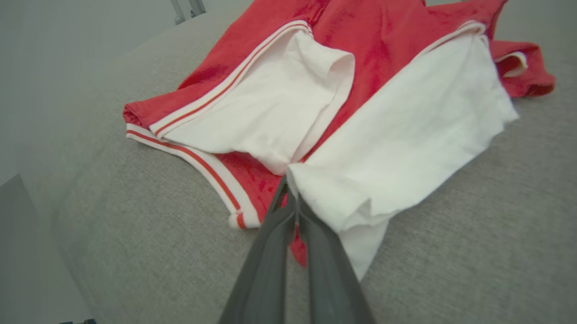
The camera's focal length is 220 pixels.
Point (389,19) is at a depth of one hundred seventy-eight millimetres.
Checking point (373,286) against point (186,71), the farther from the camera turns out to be point (186,71).
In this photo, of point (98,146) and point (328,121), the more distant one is point (98,146).
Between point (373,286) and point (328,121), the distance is one hundred one millimetres.
